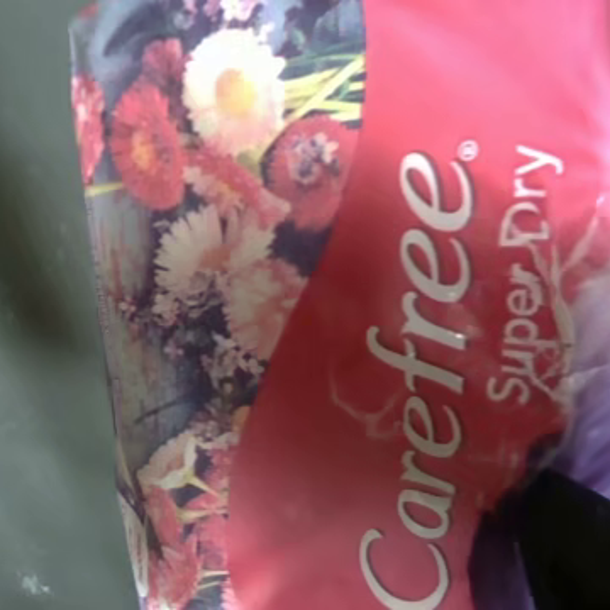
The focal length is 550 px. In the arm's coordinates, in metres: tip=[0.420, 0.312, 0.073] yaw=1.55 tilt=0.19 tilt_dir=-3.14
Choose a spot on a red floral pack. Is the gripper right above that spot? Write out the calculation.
Red floral pack: at (353, 153)
Going straight down, the gripper lands at: (227, 501)
Gap right in the picture: about 0.017 m
Gap up in the picture: about 0.058 m
Picture right, in the arm's axes = (cos(yaw), sin(yaw)) = (cos(1.55), sin(1.55)) = (0.021, 1.000)
Picture up, in the arm's axes = (-sin(yaw), cos(yaw)) = (-1.000, 0.021)
Move = gap right * picture right + gap up * picture up = 0.017 * (0.021, 1.000) + 0.058 * (-1.000, 0.021) = (-0.058, 0.018) m
New position = tip + move = (0.420, 0.312) + (-0.058, 0.018) = (0.362, 0.330) m
Length of the move = sqrt((-0.058)^2 + 0.018^2) = 0.061 m
Lined up (within 0.02 m)? 0.061 >= 0.02, so no
